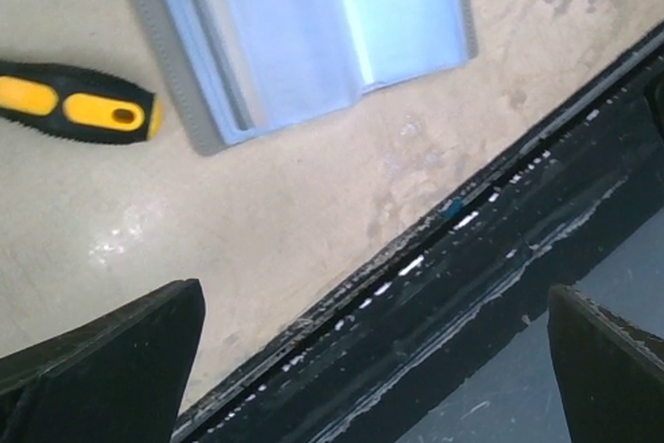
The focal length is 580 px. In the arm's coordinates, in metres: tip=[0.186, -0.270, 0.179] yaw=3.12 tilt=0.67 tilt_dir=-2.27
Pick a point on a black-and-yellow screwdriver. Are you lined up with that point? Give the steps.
Black-and-yellow screwdriver: at (86, 107)
Going straight down, the gripper lands at: (237, 146)
Gap right in the image ≈ -0.063 m
Gap up in the image ≈ 0.031 m
Image right, in the arm's axes = (cos(yaw), sin(yaw)) = (cos(3.12), sin(3.12)) = (-1.000, 0.022)
Image up, in the arm's axes = (-sin(yaw), cos(yaw)) = (-0.022, -1.000)
Move = gap right × image right + gap up × image up = -0.063 × (-1.000, 0.022) + 0.031 × (-0.022, -1.000) = (0.062, -0.032) m
Target = tip + move = (0.186, -0.270) + (0.062, -0.032) = (0.248, -0.302) m
Length of the move = √(0.062² + (-0.032)²) = 0.070 m
Lined up (within 0.02 m)? 0.070 ≥ 0.02, so no
